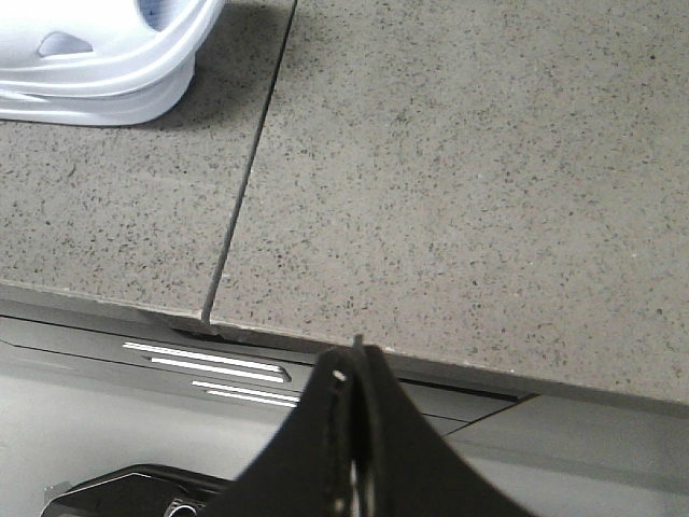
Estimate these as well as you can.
Tell me which of the surface at (454,488) and the surface at (671,73) is more distant from the lens. -> the surface at (671,73)
What is the distance between the camera and the surface at (315,410)? -> 8.7 cm
How far back from the lens is the surface at (226,316)? -> 28.0 cm
Tell me the distance from the viewpoint to the surface at (663,36). -> 34.9 cm
Is the gap between the camera and the surface at (47,120) smaller than 80 cm? Answer yes or no. -> yes
Could you work out the distance between the surface at (226,316) and the surface at (47,120)? -> 16.9 cm
